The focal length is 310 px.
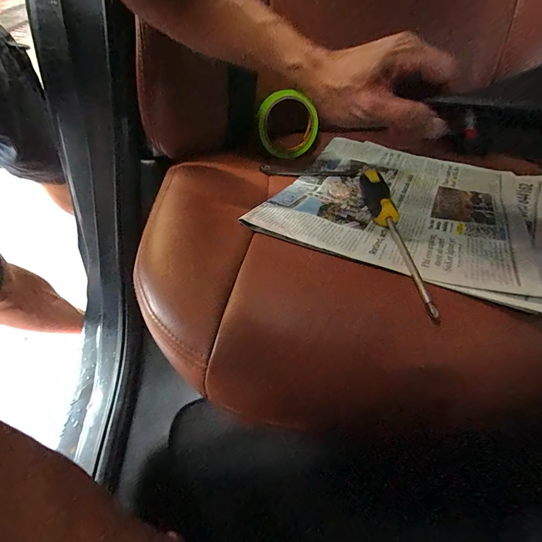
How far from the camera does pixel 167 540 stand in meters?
0.334

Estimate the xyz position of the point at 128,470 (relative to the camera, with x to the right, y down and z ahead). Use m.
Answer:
(-0.175, 0.246, 0.380)

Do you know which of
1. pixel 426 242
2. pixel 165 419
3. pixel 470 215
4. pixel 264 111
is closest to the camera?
pixel 426 242

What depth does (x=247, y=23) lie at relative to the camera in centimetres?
28.3

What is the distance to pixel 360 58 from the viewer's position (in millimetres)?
261

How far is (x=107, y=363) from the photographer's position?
18.63 inches

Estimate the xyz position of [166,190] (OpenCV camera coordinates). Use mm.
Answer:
(-128, -99, 381)

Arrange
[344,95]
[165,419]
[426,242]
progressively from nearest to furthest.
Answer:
[344,95], [426,242], [165,419]

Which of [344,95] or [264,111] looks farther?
[264,111]

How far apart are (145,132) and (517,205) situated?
1.632 ft

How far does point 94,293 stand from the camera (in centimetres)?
51.5

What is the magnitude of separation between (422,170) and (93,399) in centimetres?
59.7

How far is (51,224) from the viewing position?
2.873ft

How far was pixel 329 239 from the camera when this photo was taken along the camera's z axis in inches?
12.29

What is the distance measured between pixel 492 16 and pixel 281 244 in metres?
0.280

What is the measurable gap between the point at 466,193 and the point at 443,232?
13.2 cm

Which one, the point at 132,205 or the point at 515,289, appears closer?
the point at 515,289

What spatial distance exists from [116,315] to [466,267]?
46.6 cm

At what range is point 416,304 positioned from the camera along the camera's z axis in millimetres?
264

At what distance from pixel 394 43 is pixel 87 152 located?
435 millimetres

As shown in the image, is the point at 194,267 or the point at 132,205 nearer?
the point at 194,267

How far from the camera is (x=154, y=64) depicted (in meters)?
0.401

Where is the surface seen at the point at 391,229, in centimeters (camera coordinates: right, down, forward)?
(12.7, -4.4, 32.6)
